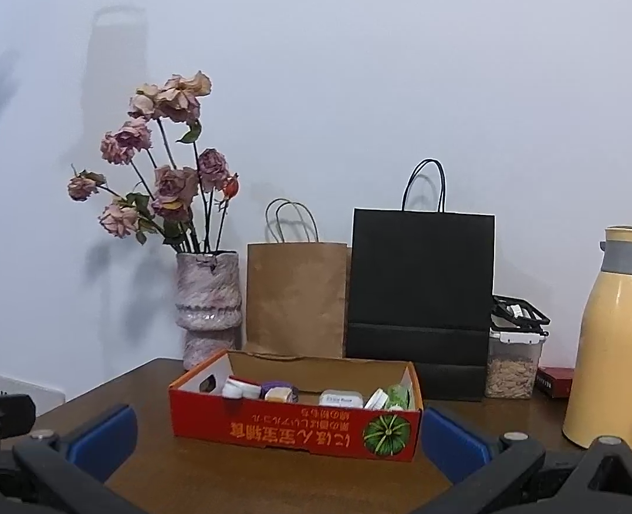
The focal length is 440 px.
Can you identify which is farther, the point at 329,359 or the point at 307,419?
the point at 329,359

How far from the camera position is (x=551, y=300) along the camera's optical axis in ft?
2.577

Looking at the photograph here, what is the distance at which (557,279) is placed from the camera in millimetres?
782

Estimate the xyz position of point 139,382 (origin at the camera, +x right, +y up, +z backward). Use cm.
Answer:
(-32.4, -22.6, -73.2)

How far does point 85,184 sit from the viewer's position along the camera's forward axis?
2.564 feet

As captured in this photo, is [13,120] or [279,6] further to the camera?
[13,120]

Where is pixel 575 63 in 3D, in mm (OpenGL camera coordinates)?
(561, 428, -751)

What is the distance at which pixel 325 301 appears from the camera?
798 mm

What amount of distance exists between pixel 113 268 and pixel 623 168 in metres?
1.174

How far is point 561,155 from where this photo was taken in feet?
2.528

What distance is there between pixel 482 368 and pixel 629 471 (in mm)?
690

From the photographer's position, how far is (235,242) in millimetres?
902

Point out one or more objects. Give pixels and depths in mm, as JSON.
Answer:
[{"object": "yellow thermos", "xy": [617, 339], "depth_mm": 469}]

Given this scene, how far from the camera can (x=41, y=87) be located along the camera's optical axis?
0.999m

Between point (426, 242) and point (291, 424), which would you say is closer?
point (291, 424)

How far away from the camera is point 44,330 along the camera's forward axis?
1.016 m

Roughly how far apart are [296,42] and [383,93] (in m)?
0.221

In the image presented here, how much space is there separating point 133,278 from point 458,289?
70.7 centimetres
